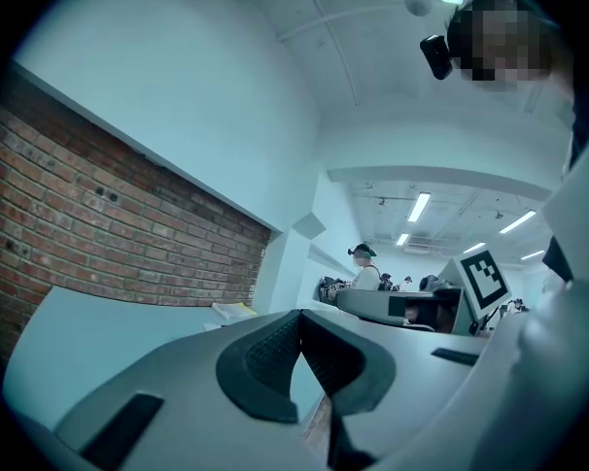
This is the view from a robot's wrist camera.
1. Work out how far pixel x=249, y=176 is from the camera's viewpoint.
0.88 metres.
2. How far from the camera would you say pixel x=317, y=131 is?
1.61 metres.
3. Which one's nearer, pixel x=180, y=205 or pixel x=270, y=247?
Pixel x=180, y=205.
